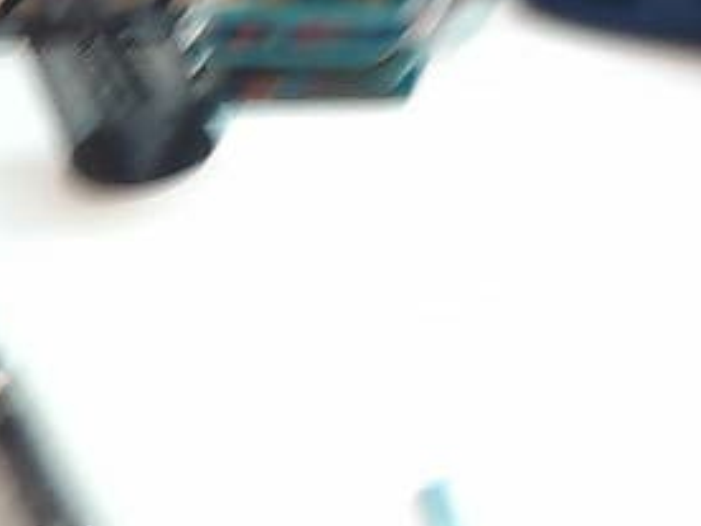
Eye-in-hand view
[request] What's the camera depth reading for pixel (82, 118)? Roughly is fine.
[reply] 60 centimetres
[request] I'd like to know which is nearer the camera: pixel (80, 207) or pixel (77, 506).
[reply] pixel (77, 506)
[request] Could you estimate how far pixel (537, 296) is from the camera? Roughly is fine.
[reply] 48 centimetres
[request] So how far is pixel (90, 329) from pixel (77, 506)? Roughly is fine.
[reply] 11 centimetres
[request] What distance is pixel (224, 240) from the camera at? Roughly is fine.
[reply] 56 centimetres
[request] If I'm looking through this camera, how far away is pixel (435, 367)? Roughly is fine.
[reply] 46 centimetres
